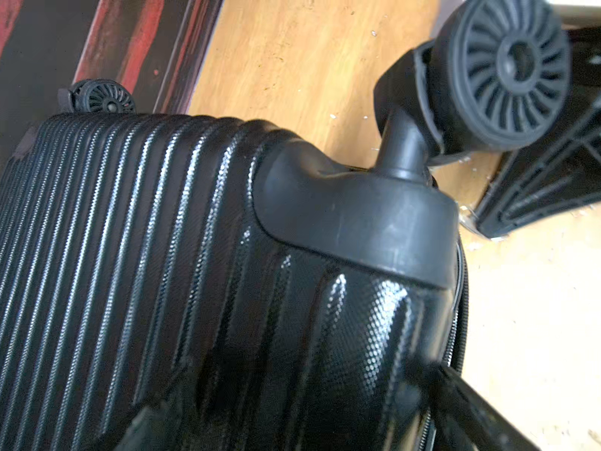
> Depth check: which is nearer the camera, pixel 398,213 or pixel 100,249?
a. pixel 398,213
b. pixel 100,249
a
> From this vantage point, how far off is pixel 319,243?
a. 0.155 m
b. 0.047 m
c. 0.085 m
c
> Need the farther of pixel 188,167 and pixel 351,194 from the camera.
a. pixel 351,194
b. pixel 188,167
b
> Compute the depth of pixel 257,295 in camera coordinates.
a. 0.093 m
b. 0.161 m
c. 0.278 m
a
